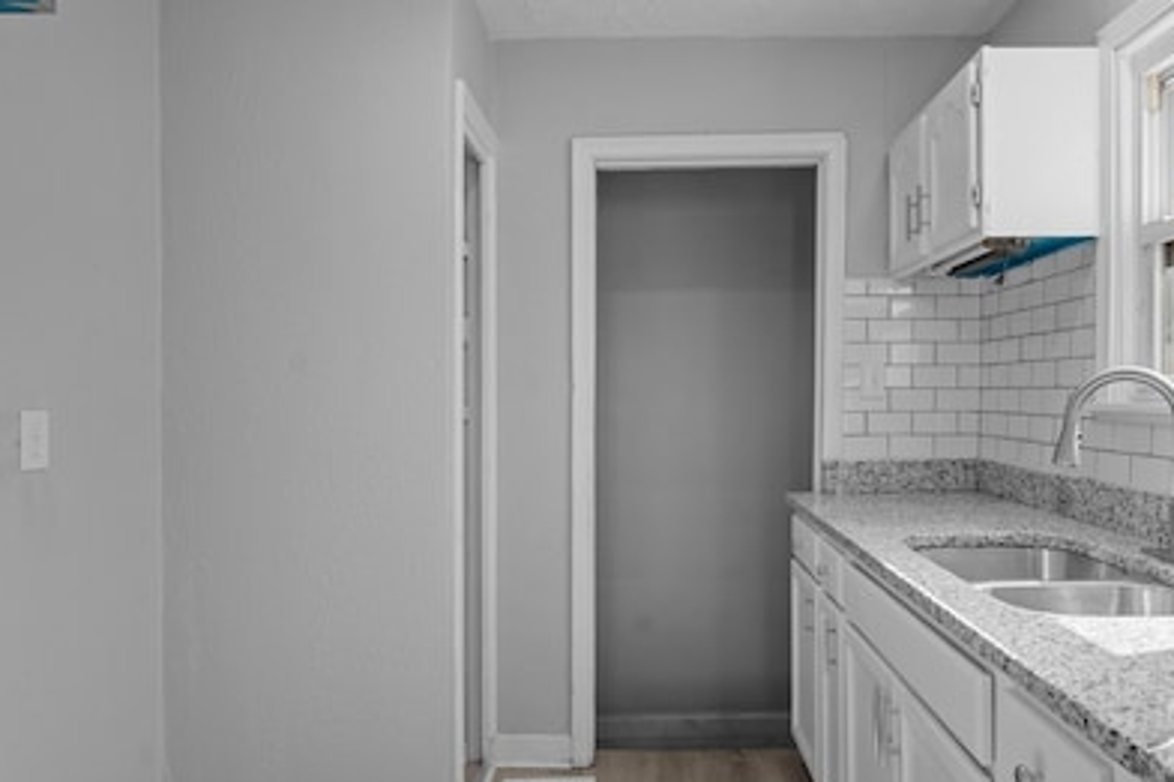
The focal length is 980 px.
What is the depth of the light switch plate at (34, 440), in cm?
204.5
